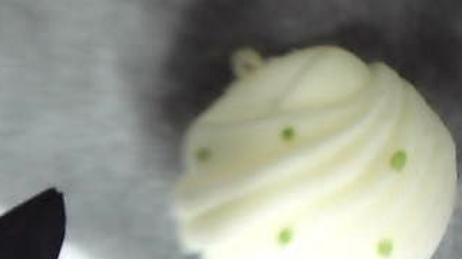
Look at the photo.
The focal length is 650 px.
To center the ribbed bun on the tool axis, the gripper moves 0.4 cm to the right and 0.7 cm up.
